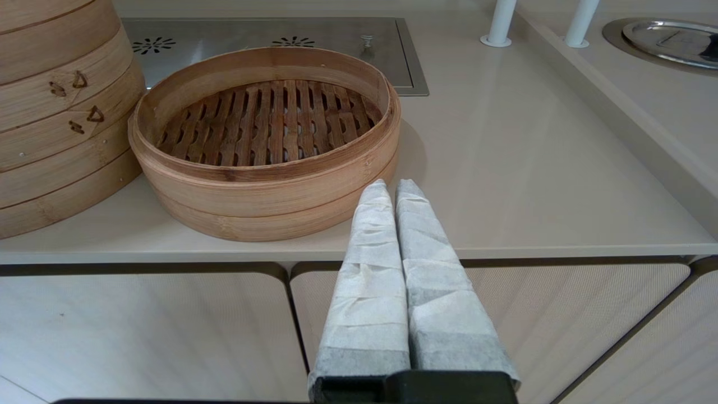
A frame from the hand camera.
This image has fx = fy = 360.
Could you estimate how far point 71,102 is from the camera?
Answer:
0.316 m
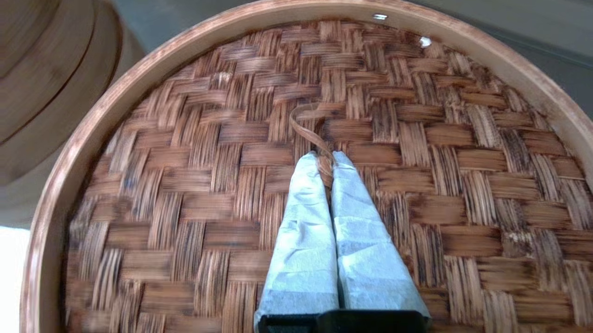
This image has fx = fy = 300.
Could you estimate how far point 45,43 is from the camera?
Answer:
0.215 m
